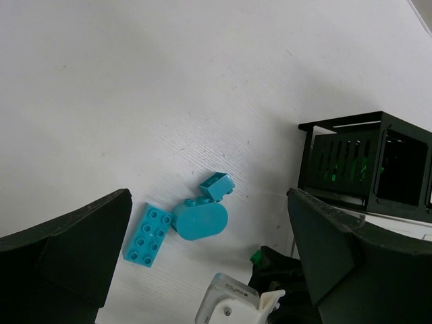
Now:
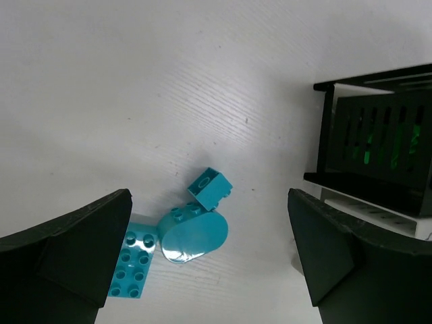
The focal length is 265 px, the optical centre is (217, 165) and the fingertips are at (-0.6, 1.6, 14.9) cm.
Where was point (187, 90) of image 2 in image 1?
[209, 113]
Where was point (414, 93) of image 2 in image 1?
[364, 131]
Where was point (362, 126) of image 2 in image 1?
[331, 157]
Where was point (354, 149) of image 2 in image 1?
[325, 172]
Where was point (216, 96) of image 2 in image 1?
[228, 121]
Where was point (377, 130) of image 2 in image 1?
[341, 158]
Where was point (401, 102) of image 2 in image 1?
[357, 137]
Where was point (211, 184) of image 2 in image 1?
[219, 182]
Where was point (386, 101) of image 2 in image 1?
[347, 136]
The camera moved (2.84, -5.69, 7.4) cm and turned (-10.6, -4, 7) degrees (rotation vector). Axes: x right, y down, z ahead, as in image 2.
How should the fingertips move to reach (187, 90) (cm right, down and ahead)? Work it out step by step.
Same point in image 1: (209, 113)
Lens distortion: small
Corrected for the turn = (209, 113) rotated by (10.6, 4, -7) degrees = (218, 60)
Shift in x = 218 - 187 = 31 px
Pixels from centre = 218 - 217 = 1 px
Depth = (focal length * move right - pixels from centre * move ahead) / shift = (265 * 2.84 - 1 * 7.4) / 31 = (752.6 - 7.4) / 31 = 745.2 / 31 = 24.0 cm
Right of the camera = (x - centre x) * depth / focal length = (187 - 217) * 24.0 / 265 = -2.7 cm
Down from the camera = (y - centre y) * depth / focal length = (90 - 165) * 24.0 / 265 = -6.8 cm
Offset = (right, down, depth) - fingertips = (-2.7, -6.8, 24.0) - (-0.6, 1.6, 14.9) = (-2.1, -8.4, 9.1) cm
Between the fingers? no
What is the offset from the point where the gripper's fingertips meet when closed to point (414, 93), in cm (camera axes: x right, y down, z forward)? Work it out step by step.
Same point in image 1: (364, 131)
Lens distortion: small
Corrected for the turn = (364, 131) rotated by (10.6, 4, -7) degrees = (388, 56)
Shift in y = 56 - 93 = -37 px
Pixels from centre = 56 - 165 = -109 px
Depth = (focal length * move down - pixels from centre * move ahead) / shift = (265 * (-5.69) - (-109) * 7.4) / (-37) = (-1507.85 - (-806.6)) / (-37) = -701.25 / (-37) = 19.0 cm
Right of the camera ~ 14.3 cm
Down from the camera ~ -5.3 cm
Offset = (right, down, depth) - fingertips = (14.3, -5.3, 19.0) - (-0.6, 1.6, 14.9) = (14.9, -6.9, 4.1) cm
Between the fingers? no
